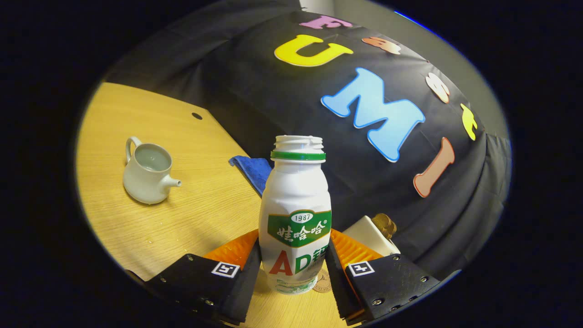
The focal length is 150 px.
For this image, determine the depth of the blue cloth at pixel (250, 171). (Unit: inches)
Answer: 17.6 in
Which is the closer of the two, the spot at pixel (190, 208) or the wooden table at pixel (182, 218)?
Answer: the wooden table at pixel (182, 218)
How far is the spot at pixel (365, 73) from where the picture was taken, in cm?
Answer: 36.8 cm
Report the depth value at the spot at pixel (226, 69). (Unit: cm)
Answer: 46.3 cm
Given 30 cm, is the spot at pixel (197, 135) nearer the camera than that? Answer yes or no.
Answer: no
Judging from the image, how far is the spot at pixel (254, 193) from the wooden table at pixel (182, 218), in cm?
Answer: 23.9 cm
